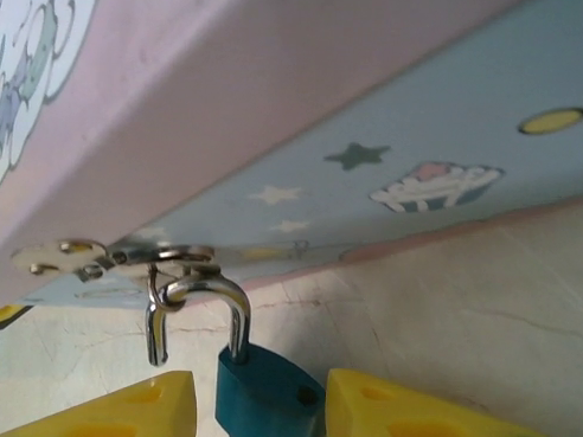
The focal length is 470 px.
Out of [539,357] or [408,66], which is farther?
[539,357]

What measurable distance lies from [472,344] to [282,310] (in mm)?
52

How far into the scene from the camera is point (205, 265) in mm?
86

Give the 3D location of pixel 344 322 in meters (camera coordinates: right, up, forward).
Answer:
(0.012, -0.024, 0.111)

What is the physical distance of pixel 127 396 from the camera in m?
0.077

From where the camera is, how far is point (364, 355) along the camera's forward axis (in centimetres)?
10.5

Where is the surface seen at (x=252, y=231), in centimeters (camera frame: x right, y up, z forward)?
(-0.6, -0.2, 7.7)

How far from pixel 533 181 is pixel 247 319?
0.057m

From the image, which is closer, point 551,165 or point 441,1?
point 441,1

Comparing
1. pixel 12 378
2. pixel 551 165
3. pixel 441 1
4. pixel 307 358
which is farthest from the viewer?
pixel 12 378

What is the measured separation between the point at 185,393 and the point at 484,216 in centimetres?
6.2

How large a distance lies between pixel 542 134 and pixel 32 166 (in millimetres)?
62

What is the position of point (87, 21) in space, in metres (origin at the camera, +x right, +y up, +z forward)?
(-0.023, 0.022, 0.051)

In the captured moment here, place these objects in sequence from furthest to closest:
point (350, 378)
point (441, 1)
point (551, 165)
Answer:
1. point (350, 378)
2. point (551, 165)
3. point (441, 1)

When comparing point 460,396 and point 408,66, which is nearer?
point 408,66

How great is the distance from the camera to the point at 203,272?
87 millimetres

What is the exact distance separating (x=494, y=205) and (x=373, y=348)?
42 millimetres

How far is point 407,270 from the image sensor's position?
0.332ft

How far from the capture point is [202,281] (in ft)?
0.281

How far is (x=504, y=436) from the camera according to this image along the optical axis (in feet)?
0.221

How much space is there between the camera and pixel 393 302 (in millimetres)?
102

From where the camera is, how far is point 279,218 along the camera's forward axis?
73mm

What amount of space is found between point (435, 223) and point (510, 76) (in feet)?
0.149
